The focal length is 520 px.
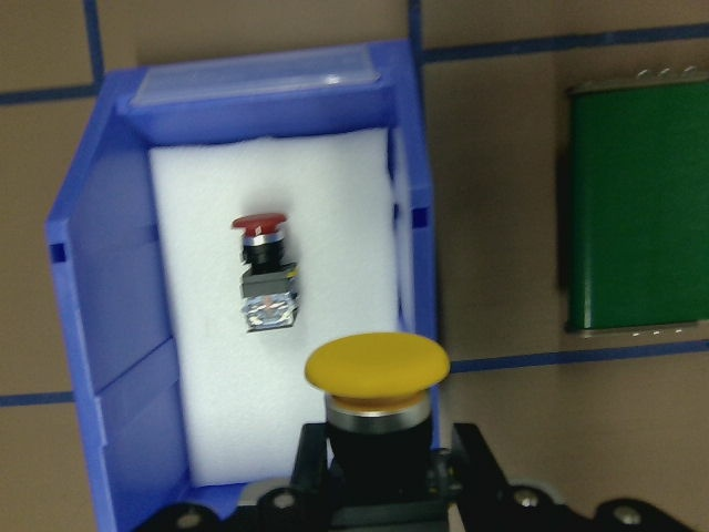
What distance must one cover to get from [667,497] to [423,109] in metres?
0.40

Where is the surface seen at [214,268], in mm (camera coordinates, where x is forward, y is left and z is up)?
(391, 113, -1)

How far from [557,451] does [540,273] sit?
0.527 feet

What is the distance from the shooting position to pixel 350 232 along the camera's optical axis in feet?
1.27

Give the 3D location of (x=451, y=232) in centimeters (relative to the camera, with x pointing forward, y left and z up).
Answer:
(40.3, -6.8, 2.7)

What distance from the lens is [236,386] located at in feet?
1.33

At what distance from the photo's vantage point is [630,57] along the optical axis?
37.4 centimetres

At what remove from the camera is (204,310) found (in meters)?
0.40

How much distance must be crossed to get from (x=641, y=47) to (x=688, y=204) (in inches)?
4.87

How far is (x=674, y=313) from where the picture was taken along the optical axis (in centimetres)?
35.3

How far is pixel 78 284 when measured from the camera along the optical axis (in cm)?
28.4

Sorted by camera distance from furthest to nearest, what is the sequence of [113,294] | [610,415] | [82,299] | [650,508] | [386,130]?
[610,415]
[386,130]
[113,294]
[82,299]
[650,508]

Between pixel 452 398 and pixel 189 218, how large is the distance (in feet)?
0.84

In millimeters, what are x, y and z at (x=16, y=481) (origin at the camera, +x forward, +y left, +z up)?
(461, 313, -193)

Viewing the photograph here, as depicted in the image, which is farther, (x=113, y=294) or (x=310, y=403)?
(x=310, y=403)

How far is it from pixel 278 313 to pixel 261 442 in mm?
120

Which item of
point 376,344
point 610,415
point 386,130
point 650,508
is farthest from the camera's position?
point 610,415

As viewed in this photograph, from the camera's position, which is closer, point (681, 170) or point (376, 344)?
point (376, 344)

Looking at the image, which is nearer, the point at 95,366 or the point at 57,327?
the point at 95,366

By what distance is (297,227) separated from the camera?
38.1 centimetres

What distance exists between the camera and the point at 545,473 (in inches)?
17.69

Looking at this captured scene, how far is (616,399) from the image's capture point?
434 mm
